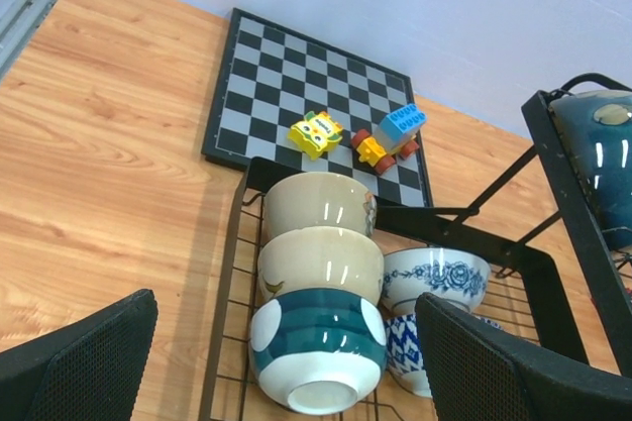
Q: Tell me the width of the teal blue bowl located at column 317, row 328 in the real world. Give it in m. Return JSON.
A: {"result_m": 0.104}
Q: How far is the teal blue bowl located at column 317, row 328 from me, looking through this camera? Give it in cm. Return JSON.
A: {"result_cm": 31.4}
